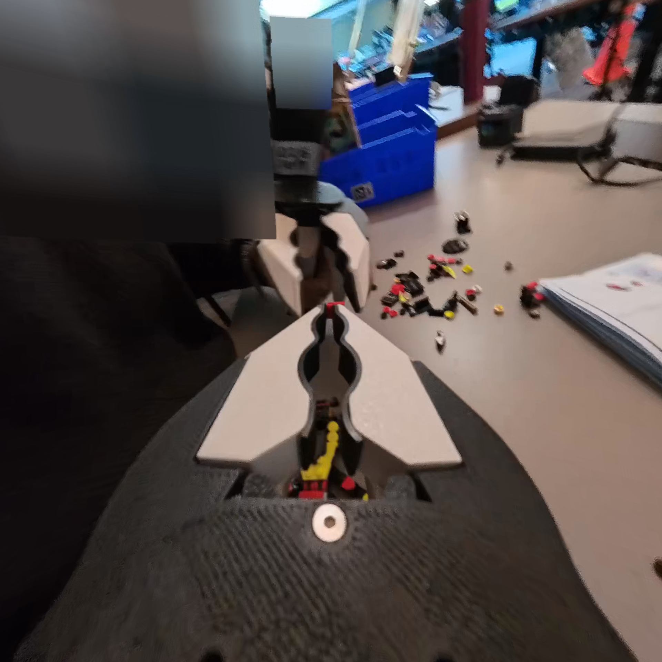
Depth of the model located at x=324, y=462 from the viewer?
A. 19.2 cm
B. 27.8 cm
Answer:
A.
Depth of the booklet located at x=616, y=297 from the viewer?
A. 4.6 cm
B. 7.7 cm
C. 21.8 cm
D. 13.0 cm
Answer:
C.
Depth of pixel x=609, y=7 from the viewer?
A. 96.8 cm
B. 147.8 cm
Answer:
B.
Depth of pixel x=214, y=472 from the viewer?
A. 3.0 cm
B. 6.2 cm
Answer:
B.
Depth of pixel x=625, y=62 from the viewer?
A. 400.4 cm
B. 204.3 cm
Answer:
B.
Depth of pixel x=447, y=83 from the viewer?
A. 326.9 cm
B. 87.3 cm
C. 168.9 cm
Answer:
A.
